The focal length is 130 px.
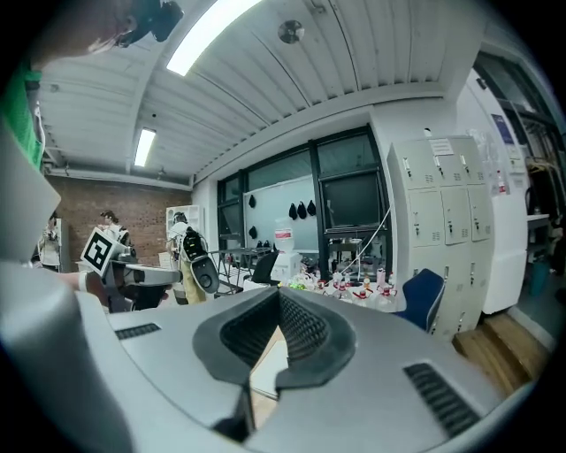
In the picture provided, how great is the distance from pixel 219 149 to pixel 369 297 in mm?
3514

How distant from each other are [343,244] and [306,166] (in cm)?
143.1

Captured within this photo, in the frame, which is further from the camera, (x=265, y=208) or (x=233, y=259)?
(x=233, y=259)

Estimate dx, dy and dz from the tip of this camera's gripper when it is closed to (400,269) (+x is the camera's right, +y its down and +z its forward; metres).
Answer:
(1.171, 0.405, 0.913)

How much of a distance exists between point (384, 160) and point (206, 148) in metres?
3.144

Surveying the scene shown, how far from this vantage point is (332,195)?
1.990 meters

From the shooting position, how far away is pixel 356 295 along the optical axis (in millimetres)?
1126

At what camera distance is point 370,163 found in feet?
5.531

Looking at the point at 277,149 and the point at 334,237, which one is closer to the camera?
the point at 334,237

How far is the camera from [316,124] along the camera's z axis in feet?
5.453

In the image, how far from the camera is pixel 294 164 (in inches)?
92.19

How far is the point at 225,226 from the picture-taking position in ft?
11.045

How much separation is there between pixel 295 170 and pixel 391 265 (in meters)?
2.147

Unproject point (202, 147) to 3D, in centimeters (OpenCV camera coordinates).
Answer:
(-163.6, -157.4, 233.5)

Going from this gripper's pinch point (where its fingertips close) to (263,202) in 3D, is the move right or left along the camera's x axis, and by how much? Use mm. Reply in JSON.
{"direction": "left", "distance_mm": 366}

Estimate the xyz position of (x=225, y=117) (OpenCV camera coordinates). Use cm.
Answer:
(-86.9, -165.4, 168.3)

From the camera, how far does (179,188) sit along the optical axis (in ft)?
11.119

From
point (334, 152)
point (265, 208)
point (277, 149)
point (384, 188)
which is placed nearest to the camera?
point (384, 188)

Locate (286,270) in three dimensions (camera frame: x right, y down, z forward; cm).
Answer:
(5.5, 58.3, 158.7)

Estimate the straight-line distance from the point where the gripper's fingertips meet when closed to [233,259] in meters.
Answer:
3.447

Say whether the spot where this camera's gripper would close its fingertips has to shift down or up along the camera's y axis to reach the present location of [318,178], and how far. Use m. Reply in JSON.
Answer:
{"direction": "up", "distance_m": 0.732}

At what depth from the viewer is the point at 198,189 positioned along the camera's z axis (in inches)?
141.21

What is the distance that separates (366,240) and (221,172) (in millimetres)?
3344

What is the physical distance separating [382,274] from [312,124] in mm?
2195

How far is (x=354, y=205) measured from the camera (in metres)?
1.848

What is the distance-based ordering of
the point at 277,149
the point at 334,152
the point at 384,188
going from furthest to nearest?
the point at 277,149, the point at 334,152, the point at 384,188

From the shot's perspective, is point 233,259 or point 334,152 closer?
point 334,152
